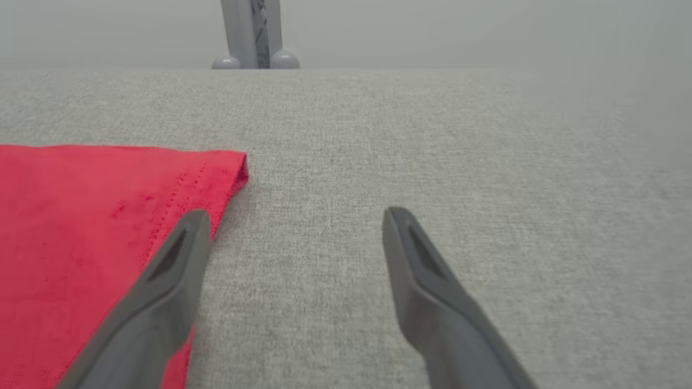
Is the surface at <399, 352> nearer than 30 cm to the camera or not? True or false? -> True
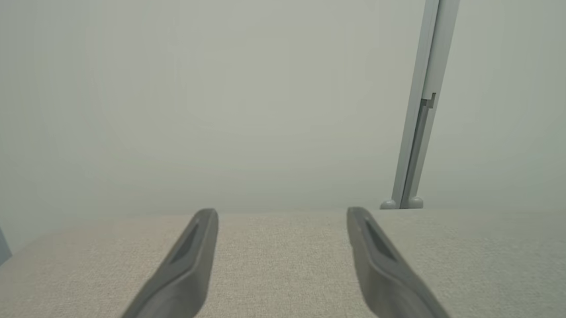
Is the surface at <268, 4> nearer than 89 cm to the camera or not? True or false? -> True
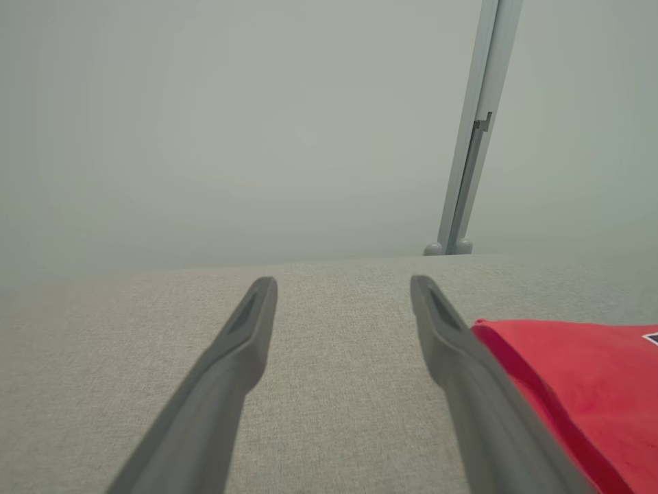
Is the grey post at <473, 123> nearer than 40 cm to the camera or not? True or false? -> False
